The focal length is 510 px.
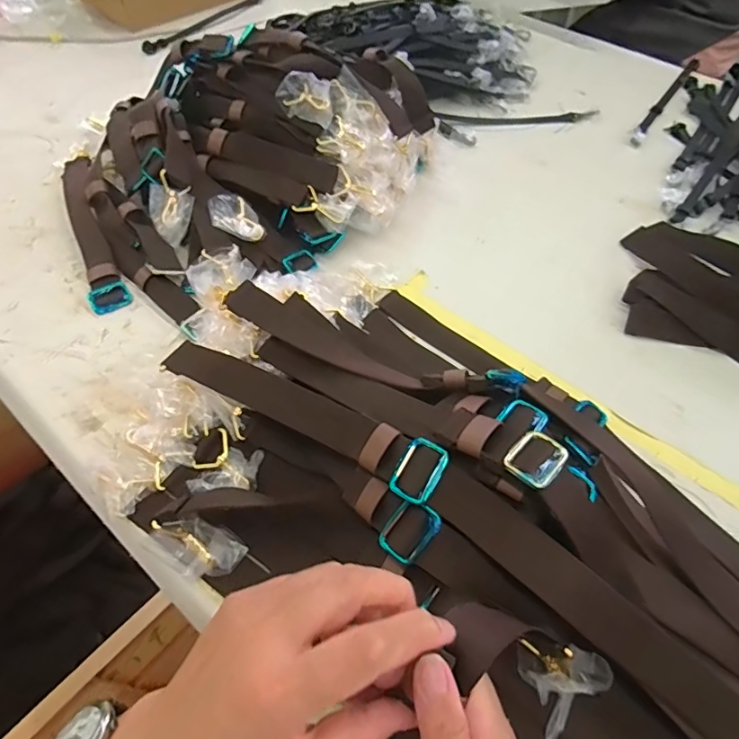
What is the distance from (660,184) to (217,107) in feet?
2.17

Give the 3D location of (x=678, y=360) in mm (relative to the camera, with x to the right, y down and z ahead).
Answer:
(354, -11, 586)

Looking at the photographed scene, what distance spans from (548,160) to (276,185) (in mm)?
459

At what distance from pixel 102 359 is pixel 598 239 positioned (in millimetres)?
656

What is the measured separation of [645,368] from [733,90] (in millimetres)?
720

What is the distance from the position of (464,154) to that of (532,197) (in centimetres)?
13.8

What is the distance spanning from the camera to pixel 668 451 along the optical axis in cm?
51.8

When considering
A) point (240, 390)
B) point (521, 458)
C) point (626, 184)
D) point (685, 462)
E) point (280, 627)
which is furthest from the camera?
point (626, 184)

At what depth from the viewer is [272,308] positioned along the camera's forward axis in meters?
0.49

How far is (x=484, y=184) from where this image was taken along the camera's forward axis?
78.3 centimetres

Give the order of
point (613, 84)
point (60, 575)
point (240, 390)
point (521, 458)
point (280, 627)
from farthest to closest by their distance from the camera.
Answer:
point (60, 575)
point (613, 84)
point (240, 390)
point (521, 458)
point (280, 627)

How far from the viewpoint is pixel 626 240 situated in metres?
0.70

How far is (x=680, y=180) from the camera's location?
2.577 feet

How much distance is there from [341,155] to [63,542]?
3.218 feet

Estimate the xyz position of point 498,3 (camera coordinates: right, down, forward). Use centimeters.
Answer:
(29.4, -83.4, 116.5)

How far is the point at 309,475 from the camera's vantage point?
0.46 meters

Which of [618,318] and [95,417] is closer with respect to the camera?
[95,417]

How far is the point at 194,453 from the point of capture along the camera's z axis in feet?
1.56

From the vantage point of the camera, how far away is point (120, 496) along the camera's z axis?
456 mm

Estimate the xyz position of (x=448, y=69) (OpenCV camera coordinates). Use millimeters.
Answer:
(141, -537, 916)

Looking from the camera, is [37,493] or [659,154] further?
[37,493]

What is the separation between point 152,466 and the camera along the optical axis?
0.47 meters

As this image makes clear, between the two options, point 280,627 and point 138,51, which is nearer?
point 280,627
